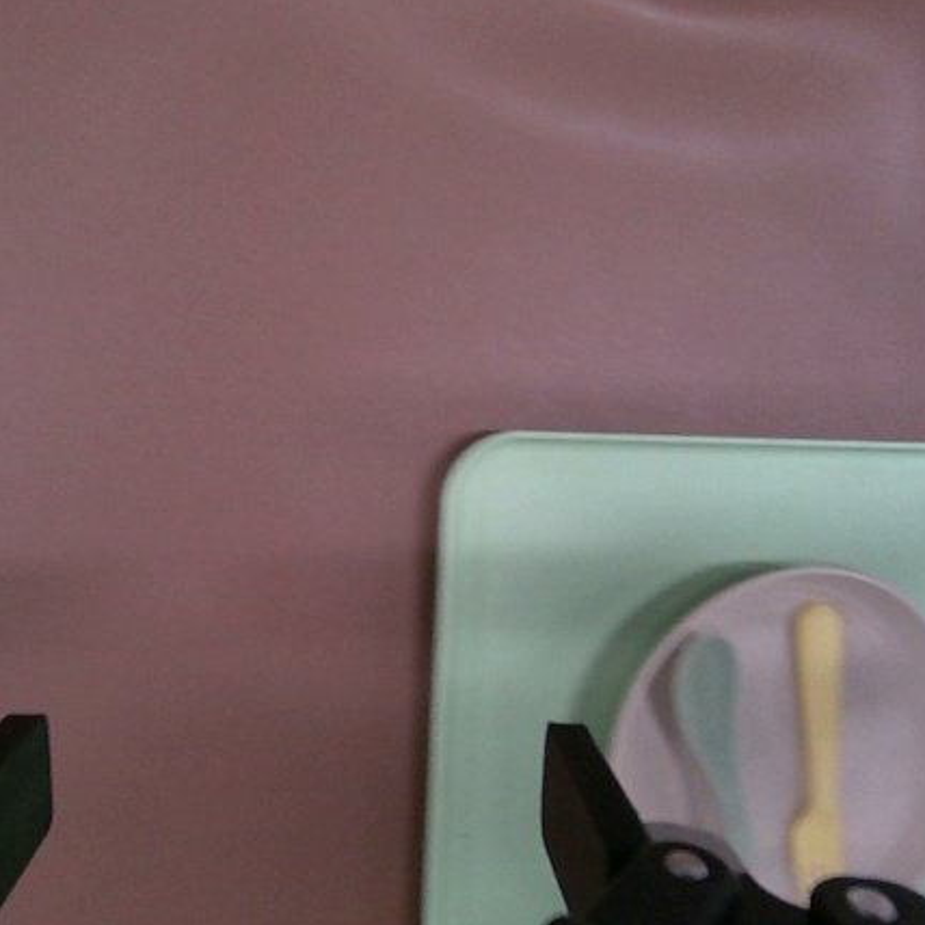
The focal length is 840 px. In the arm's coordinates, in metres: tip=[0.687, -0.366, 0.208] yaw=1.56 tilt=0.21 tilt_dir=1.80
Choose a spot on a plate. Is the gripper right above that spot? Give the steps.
Plate: at (908, 722)
Where the gripper would land: (232, 578)
Error right in the picture ≈ 0.344 m
Error up in the picture ≈ -0.094 m
Picture right, in the arm's axes = (cos(yaw), sin(yaw)) = (cos(1.56), sin(1.56)) = (0.011, 1.000)
Picture up, in the arm's axes = (-sin(yaw), cos(yaw)) = (-1.000, 0.011)
Move = error right × picture right + error up × picture up = 0.344 × (0.011, 1.000) + (-0.094) × (-1.000, 0.011) = (0.098, 0.343) m
Target = tip + move = (0.687, -0.366) + (0.098, 0.343) = (0.785, -0.023) m
Length of the move = √(0.098² + 0.343²) = 0.357 m
Lined up (within 0.02 m)? 0.357 ≥ 0.02, so no
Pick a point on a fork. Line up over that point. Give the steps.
Fork: at (815, 830)
Where the gripper would land: (232, 578)
Error right in the picture ≈ 0.288 m
Error up in the picture ≈ -0.144 m
Picture right, in the arm's axes = (cos(yaw), sin(yaw)) = (cos(1.56), sin(1.56)) = (0.011, 1.000)
Picture up, in the arm's axes = (-sin(yaw), cos(yaw)) = (-1.000, 0.011)
Move = error right × picture right + error up × picture up = 0.288 × (0.011, 1.000) + (-0.144) × (-1.000, 0.011) = (0.147, 0.286) m
Target = tip + move = (0.687, -0.366) + (0.147, 0.286) = (0.834, -0.080) m
Length of the move = √(0.147² + 0.286²) = 0.322 m
Lined up before the move (within 0.02 m)? 0.322 ≥ 0.02, so no
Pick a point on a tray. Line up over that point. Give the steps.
Tray: at (582, 541)
Where the gripper would land: (232, 578)
Error right in the picture ≈ 0.165 m
Error up in the picture ≈ 0.009 m
Picture right, in the arm's axes = (cos(yaw), sin(yaw)) = (cos(1.56), sin(1.56)) = (0.011, 1.000)
Picture up, in the arm's axes = (-sin(yaw), cos(yaw)) = (-1.000, 0.011)
Move = error right × picture right + error up × picture up = 0.165 × (0.011, 1.000) + 0.009 × (-1.000, 0.011) = (-0.007, 0.165) m
Target = tip + move = (0.687, -0.366) + (-0.007, 0.165) = (0.680, -0.201) m
Length of the move = √((-0.007)² + 0.165²) = 0.165 m
Lined up before the move (within 0.02 m)? 0.165 ≥ 0.02, so no
